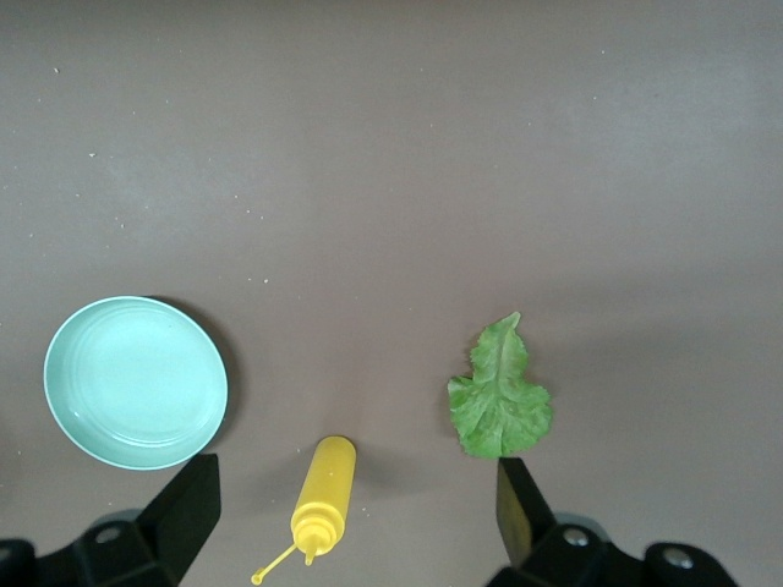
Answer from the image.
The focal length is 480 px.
In image coordinates, the lettuce leaf lies on the following side of the gripper: right.
Considering only the image's vertical axis, the way the lettuce leaf lies from the yellow squeeze bottle is up.
from the camera's view, the yellow squeeze bottle is, relative to the lettuce leaf, on the left.
